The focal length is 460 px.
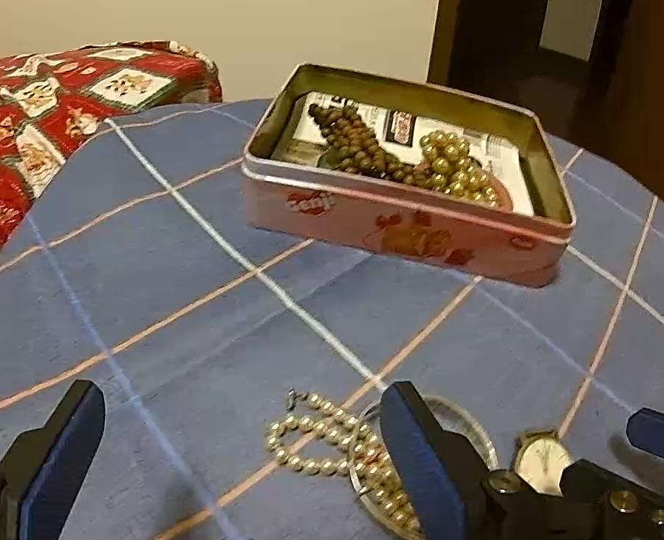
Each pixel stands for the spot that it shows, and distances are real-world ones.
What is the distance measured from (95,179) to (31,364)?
149 millimetres

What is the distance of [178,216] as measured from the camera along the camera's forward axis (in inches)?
10.61

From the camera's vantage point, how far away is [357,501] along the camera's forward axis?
16.7 centimetres

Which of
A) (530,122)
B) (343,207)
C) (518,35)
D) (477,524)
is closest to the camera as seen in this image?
(477,524)

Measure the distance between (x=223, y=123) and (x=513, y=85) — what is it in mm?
2439

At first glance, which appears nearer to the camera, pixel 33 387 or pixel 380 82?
pixel 33 387

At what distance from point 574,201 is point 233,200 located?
0.27m

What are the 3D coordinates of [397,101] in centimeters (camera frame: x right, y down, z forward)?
(5.8, -13.7, 35.6)

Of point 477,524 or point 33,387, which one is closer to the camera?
point 477,524

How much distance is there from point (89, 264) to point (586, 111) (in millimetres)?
2739

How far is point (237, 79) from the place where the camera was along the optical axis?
1408 mm

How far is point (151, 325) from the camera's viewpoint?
21.1 centimetres

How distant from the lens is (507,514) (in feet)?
0.23

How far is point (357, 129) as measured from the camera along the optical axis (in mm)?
283

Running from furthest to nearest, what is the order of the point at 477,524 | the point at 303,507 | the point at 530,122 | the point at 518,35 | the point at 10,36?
the point at 518,35, the point at 10,36, the point at 530,122, the point at 303,507, the point at 477,524

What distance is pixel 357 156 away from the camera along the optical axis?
0.26m

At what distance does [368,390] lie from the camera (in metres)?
0.20

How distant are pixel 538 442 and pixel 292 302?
0.466 feet

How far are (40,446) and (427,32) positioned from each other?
1.47 m

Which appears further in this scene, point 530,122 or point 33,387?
point 530,122

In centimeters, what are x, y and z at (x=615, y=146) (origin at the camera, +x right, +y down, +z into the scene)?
(114.6, -46.6, 149.5)

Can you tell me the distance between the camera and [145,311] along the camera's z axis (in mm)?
216

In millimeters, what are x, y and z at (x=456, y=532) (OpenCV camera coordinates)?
(25, 48, 72)
